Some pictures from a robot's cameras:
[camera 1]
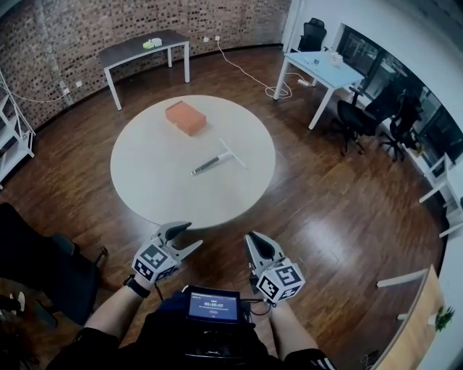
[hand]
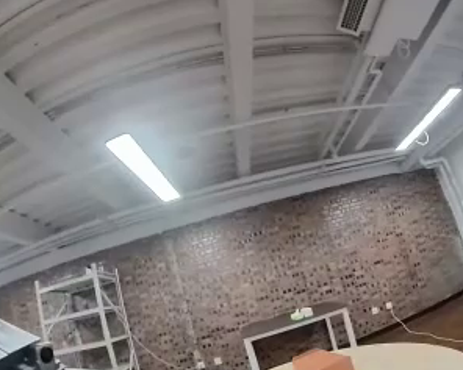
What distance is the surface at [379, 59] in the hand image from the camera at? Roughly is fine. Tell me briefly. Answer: Roughly 7 ft.
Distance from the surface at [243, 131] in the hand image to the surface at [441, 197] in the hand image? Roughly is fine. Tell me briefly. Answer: Best guess: 13 ft.
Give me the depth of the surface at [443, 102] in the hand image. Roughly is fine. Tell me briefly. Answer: 7 ft, roughly.
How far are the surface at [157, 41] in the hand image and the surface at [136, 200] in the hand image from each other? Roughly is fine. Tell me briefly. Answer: ~7 ft
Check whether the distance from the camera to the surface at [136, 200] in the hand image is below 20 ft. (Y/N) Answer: Y
